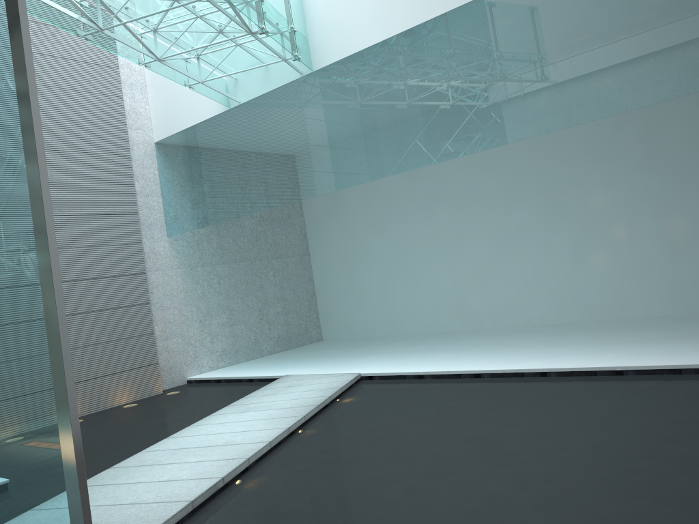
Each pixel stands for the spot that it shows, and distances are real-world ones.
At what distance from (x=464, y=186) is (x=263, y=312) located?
2947 mm

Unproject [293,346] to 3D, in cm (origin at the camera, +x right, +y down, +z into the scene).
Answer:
(-74, 139, 799)

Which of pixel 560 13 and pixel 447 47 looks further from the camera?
pixel 447 47

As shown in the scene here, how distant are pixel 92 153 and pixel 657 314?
18.8ft

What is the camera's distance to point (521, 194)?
6568 millimetres

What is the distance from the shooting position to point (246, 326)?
7418 mm

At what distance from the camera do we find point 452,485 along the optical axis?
2.42m

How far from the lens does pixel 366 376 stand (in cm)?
510

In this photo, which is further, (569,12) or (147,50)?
(147,50)

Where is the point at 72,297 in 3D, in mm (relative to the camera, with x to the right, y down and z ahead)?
(-2571, 520, 5605)

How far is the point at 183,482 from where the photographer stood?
111 inches

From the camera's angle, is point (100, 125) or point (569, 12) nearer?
point (569, 12)

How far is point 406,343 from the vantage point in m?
6.68

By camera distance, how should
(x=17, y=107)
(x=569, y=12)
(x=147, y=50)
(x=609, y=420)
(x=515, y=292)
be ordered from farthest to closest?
1. (x=515, y=292)
2. (x=147, y=50)
3. (x=569, y=12)
4. (x=609, y=420)
5. (x=17, y=107)

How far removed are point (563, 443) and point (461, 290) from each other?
14.4ft

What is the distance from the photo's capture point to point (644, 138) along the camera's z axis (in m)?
5.79

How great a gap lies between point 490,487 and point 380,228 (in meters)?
5.53

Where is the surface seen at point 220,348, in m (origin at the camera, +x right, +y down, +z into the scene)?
(-1.50, 1.26, 7.07)

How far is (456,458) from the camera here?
2.74 m

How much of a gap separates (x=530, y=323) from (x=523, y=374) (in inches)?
96.9

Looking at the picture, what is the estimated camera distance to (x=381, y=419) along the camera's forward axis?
12.0 ft

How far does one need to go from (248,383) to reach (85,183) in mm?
2516

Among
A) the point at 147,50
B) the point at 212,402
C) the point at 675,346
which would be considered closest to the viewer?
the point at 675,346
